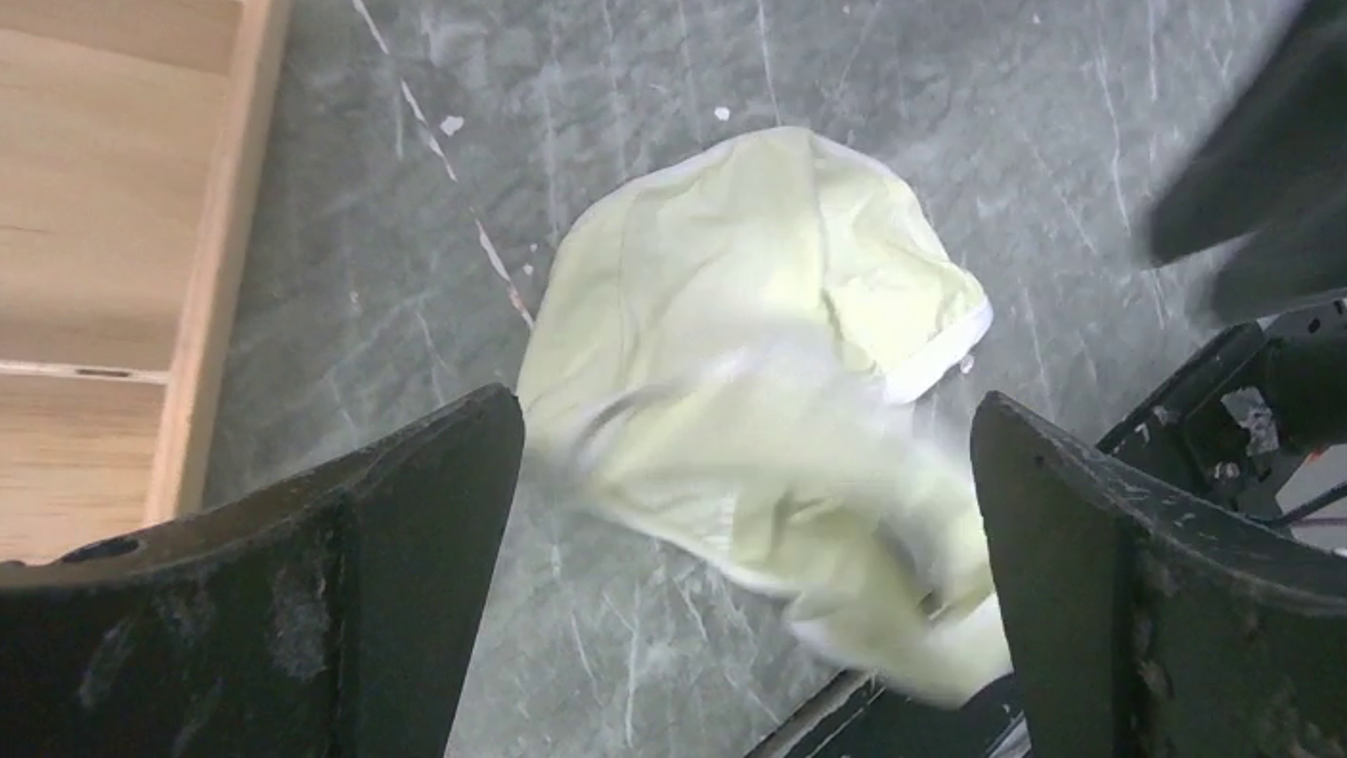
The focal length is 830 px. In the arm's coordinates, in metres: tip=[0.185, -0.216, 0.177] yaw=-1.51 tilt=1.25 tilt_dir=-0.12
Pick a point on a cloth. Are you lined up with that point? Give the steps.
Cloth: pixel (764, 309)
Going straight down, the gripper lands at: (535, 483)
Offset right in the picture ~ 0.077 m
Offset up in the picture ~ 0.069 m
Picture right, in the arm's axes = (cos(yaw), sin(yaw)) = (cos(-1.51), sin(-1.51)) = (0.061, -0.998)
Picture up, in the arm's axes = (-sin(yaw), cos(yaw)) = (0.998, 0.061)
Move = offset right * picture right + offset up * picture up = 0.077 * (0.061, -0.998) + 0.069 * (0.998, 0.061) = (0.074, -0.073) m
Target = tip + move = (0.185, -0.216) + (0.074, -0.073) = (0.259, -0.289) m
Distance to move = sqrt(0.074**2 + (-0.073)**2) = 0.104 m
Lined up (within 0.02 m)? 0.104 >= 0.02, so no
